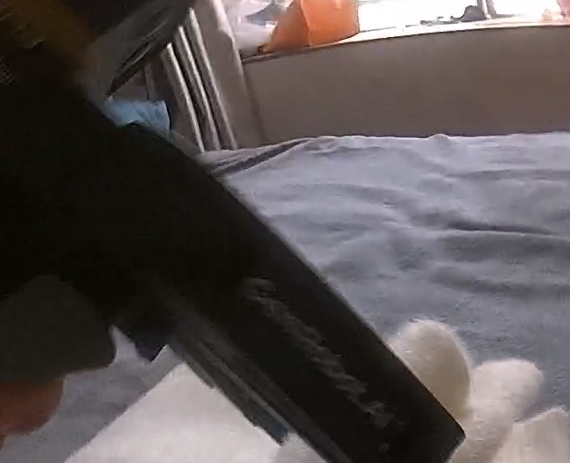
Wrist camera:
<question>Distance of the spot at 371,371 from the lens? Roughly is fine. Tell me briefly.</question>
<answer>Somewhere near 0.12 metres.</answer>
<question>What's the z-distance of the spot at 567,323 from the camera? Roughly is fine. Tell me briefly.</question>
<answer>Roughly 0.40 metres from the viewpoint.</answer>
<question>camera to the spot at 403,304 distance pls
Roughly is fine. Tell me briefly.</question>
<answer>0.48 metres or so.</answer>
<question>i need the depth for the spot at 481,312
Roughly is fine. Tell me briefly.</question>
<answer>0.44 metres or so.</answer>
<question>Taking depth into account, what's the distance between the spot at 371,371 and the spot at 403,304? Roughly is fine. Answer in a sentence.</question>
<answer>They're about 0.37 metres apart.</answer>
<question>Please give distance of the spot at 307,220 from the spot at 374,44. Roughly is fine. Tell me briefly.</question>
<answer>About 1.18 metres apart.</answer>
